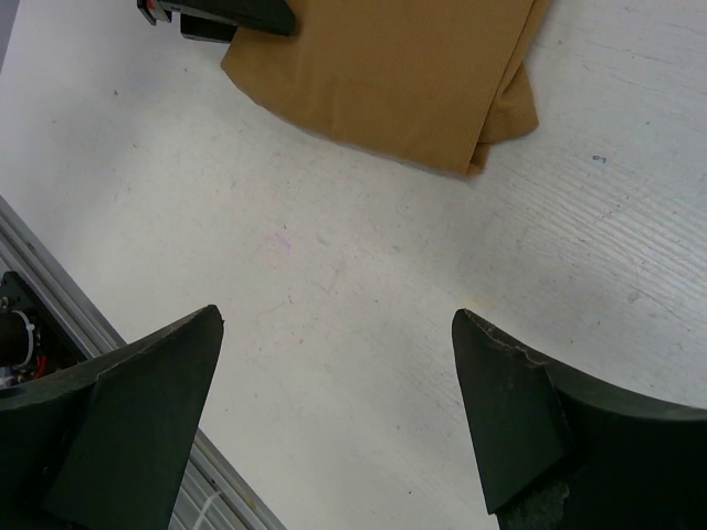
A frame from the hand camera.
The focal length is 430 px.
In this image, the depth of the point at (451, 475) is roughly 28 cm.
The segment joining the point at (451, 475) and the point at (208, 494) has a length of 23 cm.
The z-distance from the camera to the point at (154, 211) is 42 cm.
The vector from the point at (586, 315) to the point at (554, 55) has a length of 15 cm.
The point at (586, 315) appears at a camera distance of 24 cm.
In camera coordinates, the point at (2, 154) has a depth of 57 cm.
